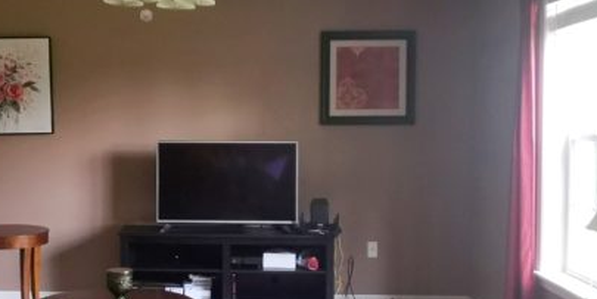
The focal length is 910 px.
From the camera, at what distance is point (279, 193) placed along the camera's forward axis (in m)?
6.19

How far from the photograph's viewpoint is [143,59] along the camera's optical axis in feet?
21.0

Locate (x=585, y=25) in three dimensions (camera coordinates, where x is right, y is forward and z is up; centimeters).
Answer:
(141, 472, 60)

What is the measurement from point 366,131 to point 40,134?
2316 millimetres

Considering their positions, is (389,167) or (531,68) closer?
(531,68)

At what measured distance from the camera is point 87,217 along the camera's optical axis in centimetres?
641

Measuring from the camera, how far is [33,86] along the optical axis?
6.31 m

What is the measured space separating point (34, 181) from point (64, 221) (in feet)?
1.17

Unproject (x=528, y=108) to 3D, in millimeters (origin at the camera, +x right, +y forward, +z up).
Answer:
(1216, 5025, 213)

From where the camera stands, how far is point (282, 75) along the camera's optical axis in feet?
21.2

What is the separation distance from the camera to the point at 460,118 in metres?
6.54

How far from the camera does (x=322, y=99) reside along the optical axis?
648cm

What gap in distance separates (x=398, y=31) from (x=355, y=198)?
120 centimetres

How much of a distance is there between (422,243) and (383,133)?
32.9 inches

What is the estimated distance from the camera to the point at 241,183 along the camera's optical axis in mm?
6184

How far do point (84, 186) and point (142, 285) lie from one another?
0.91 meters

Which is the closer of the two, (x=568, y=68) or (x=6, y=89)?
(x=568, y=68)

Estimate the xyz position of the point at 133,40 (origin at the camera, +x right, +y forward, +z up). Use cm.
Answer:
(-117, 638, 77)

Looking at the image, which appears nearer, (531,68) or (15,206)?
(531,68)

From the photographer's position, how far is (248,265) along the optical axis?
6.03 m

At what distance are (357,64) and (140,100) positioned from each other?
1545mm
